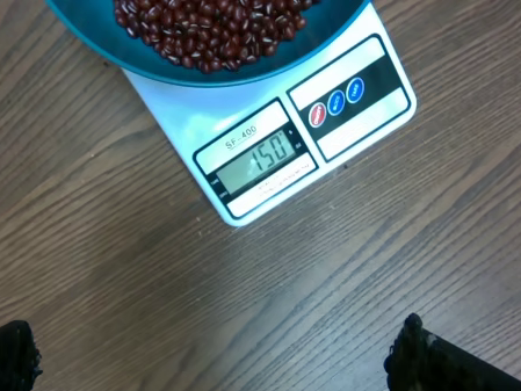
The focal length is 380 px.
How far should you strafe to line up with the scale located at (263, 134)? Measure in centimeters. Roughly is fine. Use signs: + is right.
+3
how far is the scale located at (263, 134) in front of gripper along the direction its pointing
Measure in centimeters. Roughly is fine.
17
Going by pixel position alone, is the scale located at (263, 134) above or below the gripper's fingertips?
above
